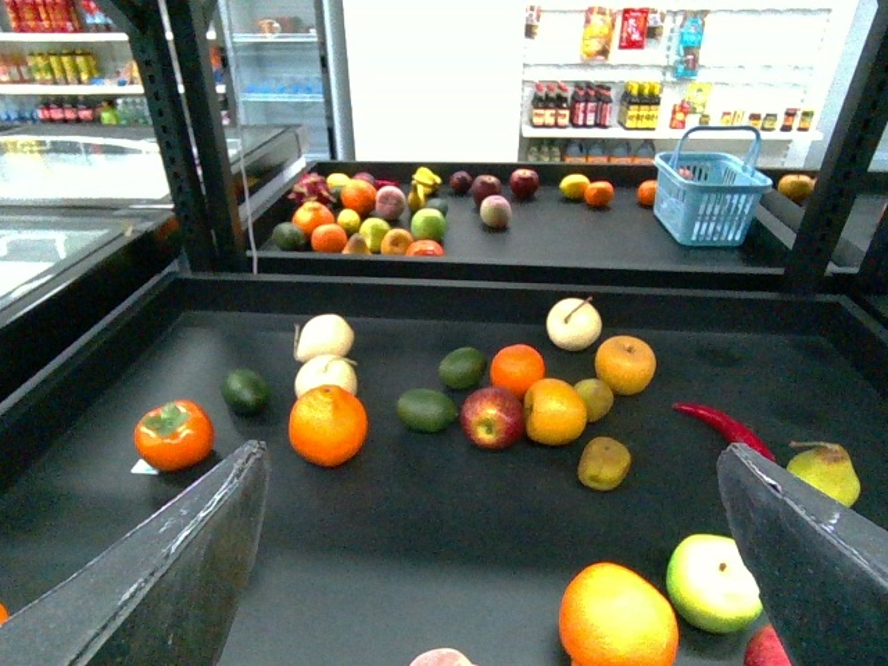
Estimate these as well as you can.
Along the approach direction, how far is the large orange at pixel column 615, row 618 past the fingertips, in cm? Digits only.
19.2
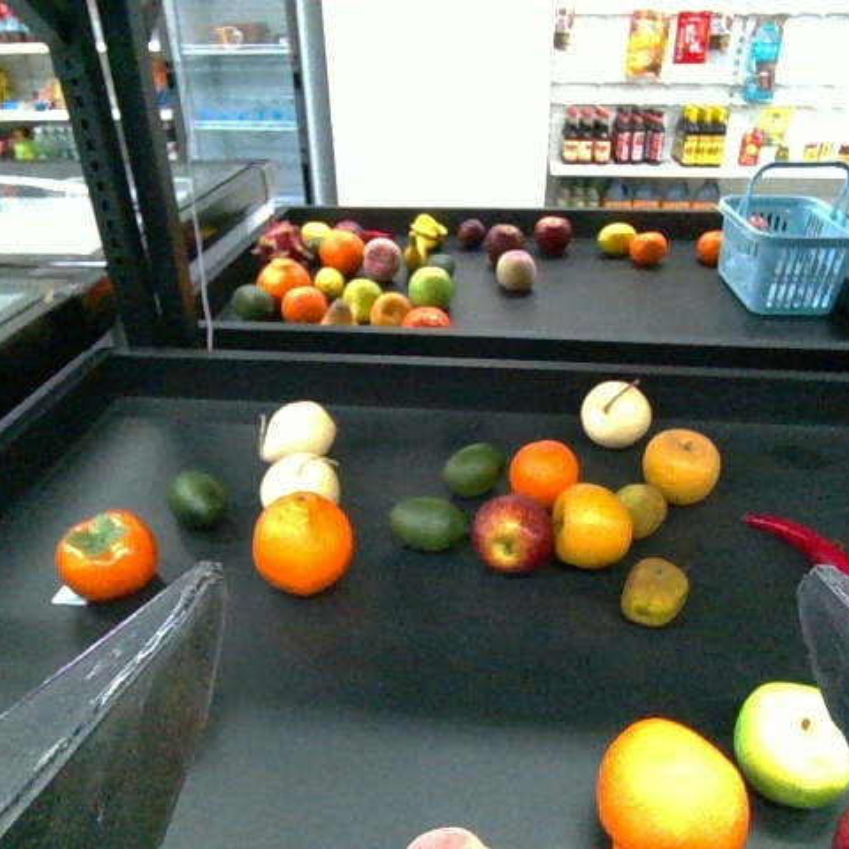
Along the approach direction, how far is the large orange at pixel column 671, row 791 past the fingertips, in cm? Digits only.
19.0
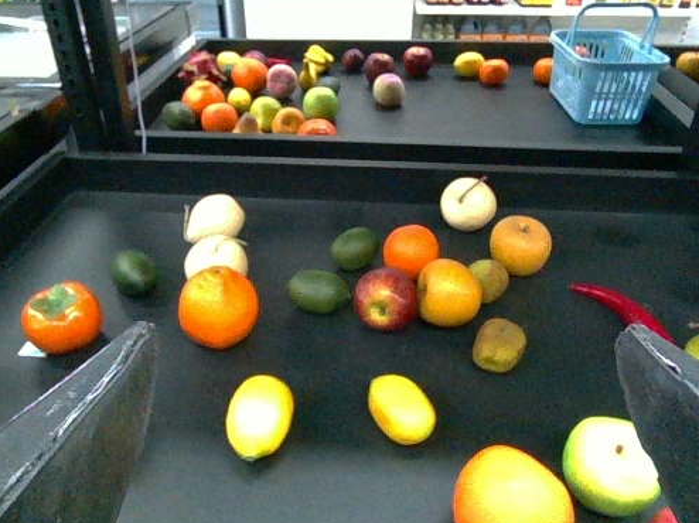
Along the approach direction, how far is the large orange at pixel column 511, row 502 past the fingertips, in cm? Digits only.
19.3
